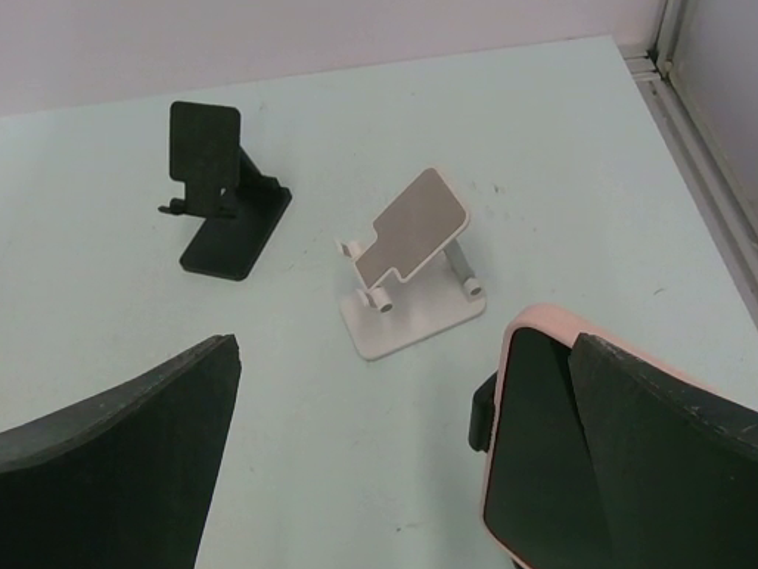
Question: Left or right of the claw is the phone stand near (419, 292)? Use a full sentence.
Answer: To bring the tool in line with the phone stand near (419, 292), nudge it right.

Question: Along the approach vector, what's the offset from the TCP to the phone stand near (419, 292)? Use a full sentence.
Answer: In the pointing direction, the distance still to close between the jaws and the phone stand near (419, 292) is 21.9 cm.

